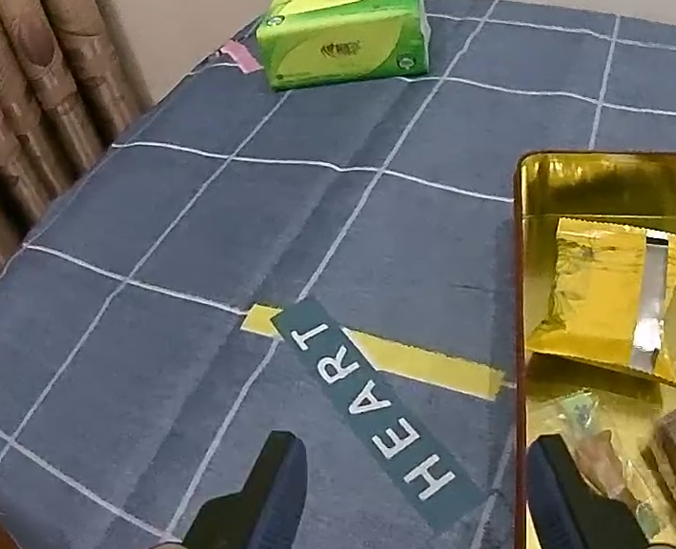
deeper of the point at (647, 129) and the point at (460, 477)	point at (647, 129)
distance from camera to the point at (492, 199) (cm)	33.9
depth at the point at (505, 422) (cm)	24.4
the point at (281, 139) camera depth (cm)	42.5
